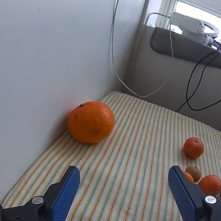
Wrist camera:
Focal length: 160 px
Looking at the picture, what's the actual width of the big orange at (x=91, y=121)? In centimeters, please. roughly 7.0 centimeters
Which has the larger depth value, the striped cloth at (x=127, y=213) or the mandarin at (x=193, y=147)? the mandarin
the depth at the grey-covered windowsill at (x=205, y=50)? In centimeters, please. roughly 40.1 centimeters
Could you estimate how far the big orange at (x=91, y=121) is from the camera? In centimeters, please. roughly 21.2 centimeters
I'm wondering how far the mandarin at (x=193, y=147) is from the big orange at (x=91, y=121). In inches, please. roughly 6.8 inches
